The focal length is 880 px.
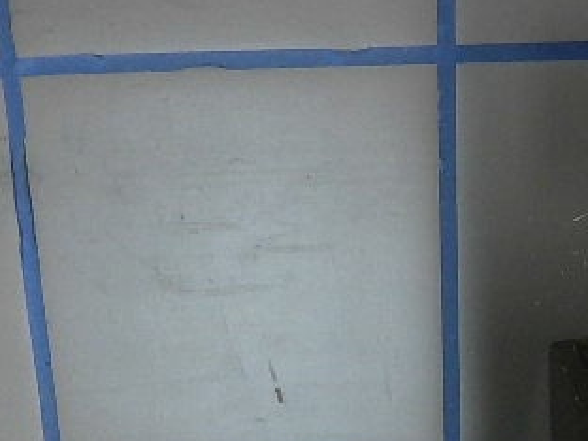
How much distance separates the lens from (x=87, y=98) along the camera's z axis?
0.511m

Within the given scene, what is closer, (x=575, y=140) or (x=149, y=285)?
(x=575, y=140)

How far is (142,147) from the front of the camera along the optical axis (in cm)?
51.1

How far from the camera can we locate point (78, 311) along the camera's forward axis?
0.531 m

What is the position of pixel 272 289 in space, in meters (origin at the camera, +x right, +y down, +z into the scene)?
(-0.012, 0.040, 0.512)

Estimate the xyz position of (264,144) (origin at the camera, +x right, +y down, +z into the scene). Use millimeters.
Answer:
(-15, -42, 500)

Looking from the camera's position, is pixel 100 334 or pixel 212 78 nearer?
pixel 212 78

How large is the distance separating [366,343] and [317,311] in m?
0.034

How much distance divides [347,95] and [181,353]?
178mm

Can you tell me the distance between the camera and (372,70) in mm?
485

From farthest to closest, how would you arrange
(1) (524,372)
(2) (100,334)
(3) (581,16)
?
1. (2) (100,334)
2. (1) (524,372)
3. (3) (581,16)

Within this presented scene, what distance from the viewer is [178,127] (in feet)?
1.660

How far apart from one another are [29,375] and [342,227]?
0.676 ft

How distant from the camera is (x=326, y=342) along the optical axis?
512 millimetres

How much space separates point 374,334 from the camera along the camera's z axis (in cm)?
50.7

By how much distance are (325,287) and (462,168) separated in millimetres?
104

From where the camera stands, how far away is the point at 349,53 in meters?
0.486

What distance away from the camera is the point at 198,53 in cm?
49.8

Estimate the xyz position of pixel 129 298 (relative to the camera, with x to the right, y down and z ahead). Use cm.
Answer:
(-9.4, 4.6, 52.5)

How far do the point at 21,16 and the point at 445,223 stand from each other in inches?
10.07

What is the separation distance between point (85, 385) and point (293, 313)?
0.131 m

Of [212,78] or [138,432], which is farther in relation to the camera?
[138,432]

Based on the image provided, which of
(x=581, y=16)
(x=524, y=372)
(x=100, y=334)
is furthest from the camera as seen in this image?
(x=100, y=334)
